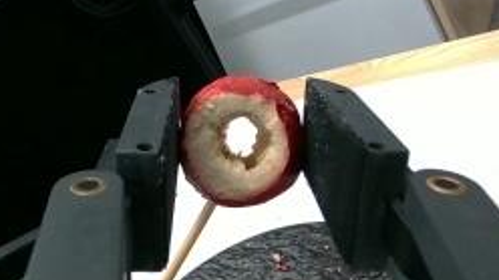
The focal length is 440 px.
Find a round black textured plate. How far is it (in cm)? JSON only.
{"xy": [282, 278], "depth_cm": 24.8}
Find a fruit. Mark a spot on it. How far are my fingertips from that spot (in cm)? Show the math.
Where the fingertips would meet: at (242, 127), depth: about 11.2 cm
Fruit: at (240, 180), depth: about 10.3 cm
Forward = object depth - fingertip depth = 10.3 - 11.2 = -0.9 cm
Right of the fingertips: about -0.1 cm
Down from the fingertips: about 1.2 cm
Straight-line distance = sqrt(forward^2 + right^2 + down^2) = sqrt((-0.9)^2 + (-0.1)^2 + 1.2^2) = 1.5 cm
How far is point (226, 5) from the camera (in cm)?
196.0
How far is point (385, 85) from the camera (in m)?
0.40
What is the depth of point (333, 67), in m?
1.83
